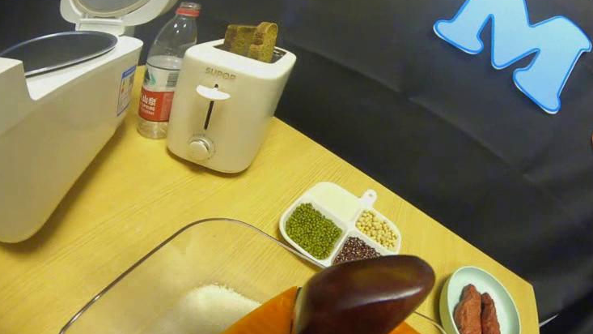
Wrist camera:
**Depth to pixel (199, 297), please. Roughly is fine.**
0.20m.

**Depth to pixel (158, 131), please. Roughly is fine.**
0.34m.

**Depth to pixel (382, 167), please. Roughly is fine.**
0.59m.

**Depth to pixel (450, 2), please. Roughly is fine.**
0.38m.

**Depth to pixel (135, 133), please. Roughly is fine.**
0.35m.

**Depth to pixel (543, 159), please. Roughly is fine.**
0.40m.

